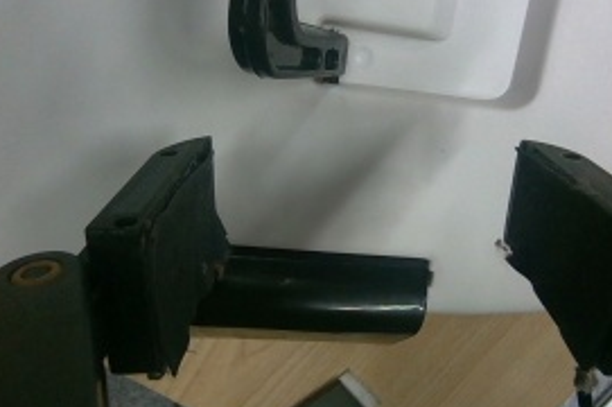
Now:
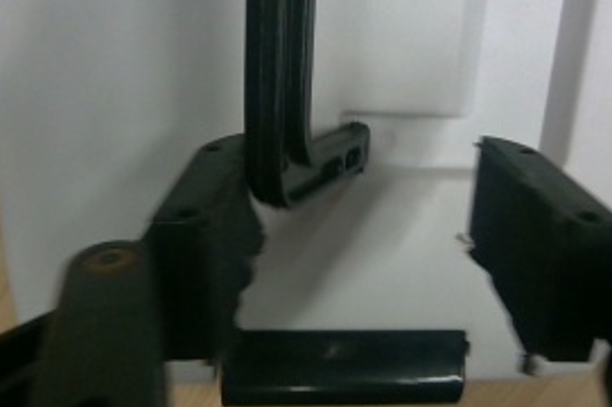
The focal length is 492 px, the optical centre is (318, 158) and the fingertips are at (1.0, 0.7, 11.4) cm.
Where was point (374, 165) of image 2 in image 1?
[350, 81]
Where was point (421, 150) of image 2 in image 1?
[398, 70]
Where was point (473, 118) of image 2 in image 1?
[450, 41]
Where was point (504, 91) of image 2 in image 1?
[482, 17]
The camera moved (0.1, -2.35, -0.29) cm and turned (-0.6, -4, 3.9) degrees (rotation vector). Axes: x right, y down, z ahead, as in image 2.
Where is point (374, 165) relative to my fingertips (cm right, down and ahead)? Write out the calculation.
In image 1: (350, 81)
Lens distortion: small
Without the rotation = (350, 81) rotated by (0.6, 4, -3.9) degrees = (379, 72)
Parallax in y = 72 − 165 = -93 px
Pixels from centre = 72 − 158 = -86 px
Depth = (focal length × move down − pixels from centre × move ahead) ÷ parallax = (492 × (-2.35) − (-86) × (-0.29)) ÷ (-93) = (-1156.2 − 24.94) ÷ (-93) = -1181.14 ÷ (-93) = 12.7 cm
Right of the camera = (x − centre x) × depth ÷ focal length = (374 − 318) × 12.7 ÷ 492 = 1.4 cm
Down from the camera = (y − centre y) × depth ÷ focal length = (165 − 158) × 12.7 ÷ 492 = 0.2 cm
From the fingertips = (right, down, depth) − fingertips = (1.4, 0.2, 12.7) − (1.0, 0.7, 11.4) = (0.4, -0.5, 1.3) cm
Would closing now pinch that exact spot? maybe
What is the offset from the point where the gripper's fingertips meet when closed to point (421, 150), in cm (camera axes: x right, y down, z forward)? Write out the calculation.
In image 1: (398, 70)
Lens distortion: small
Without the rotation = (398, 70) rotated by (0.6, 4, -3.9) degrees = (427, 57)
Parallax in y = 57 − 150 = -93 px
Pixels from centre = 57 − 158 = -101 px
Depth = (focal length × move down − pixels from centre × move ahead) ÷ parallax = (492 × (-2.35) − (-101) × (-0.29)) ÷ (-93) = (-1156.2 − 29.29) ÷ (-93) = -1185.49 ÷ (-93) = 12.7 cm
Right of the camera = (x − centre x) × depth ÷ focal length = (421 − 318) × 12.7 ÷ 492 = 2.7 cm
Down from the camera = (y − centre y) × depth ÷ focal length = (150 − 158) × 12.7 ÷ 492 = -0.2 cm
From the fingertips = (right, down, depth) − fingertips = (2.7, -0.2, 12.7) − (1.0, 0.7, 11.4) = (1.7, -0.9, 1.3) cm
Would closing now pinch that exact spot? no
